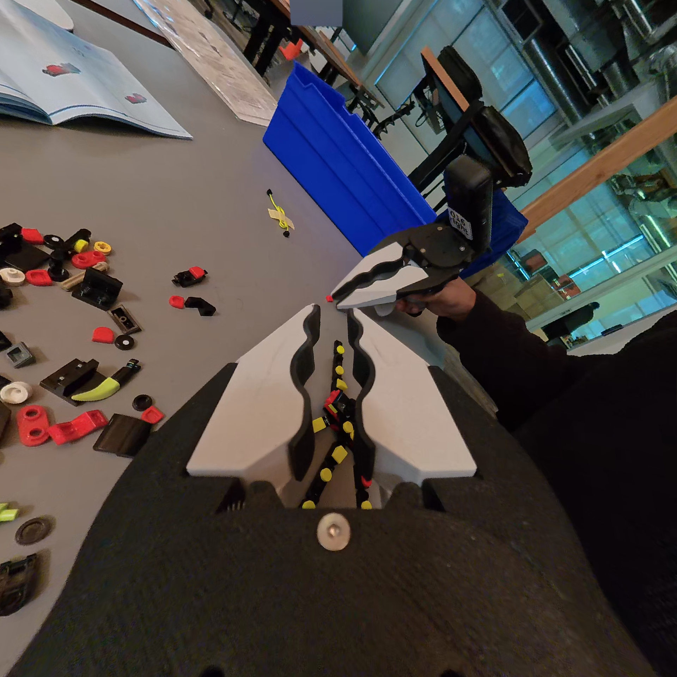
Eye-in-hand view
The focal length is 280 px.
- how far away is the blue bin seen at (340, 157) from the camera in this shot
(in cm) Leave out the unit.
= 39.1
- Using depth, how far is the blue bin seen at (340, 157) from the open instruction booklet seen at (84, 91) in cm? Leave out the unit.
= 27.2
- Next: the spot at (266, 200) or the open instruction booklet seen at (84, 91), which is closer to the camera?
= open instruction booklet seen at (84, 91)
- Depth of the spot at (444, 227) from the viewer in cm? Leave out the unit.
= 33.7
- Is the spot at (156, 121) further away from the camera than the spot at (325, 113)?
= No
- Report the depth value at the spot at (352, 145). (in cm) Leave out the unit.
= 37.6
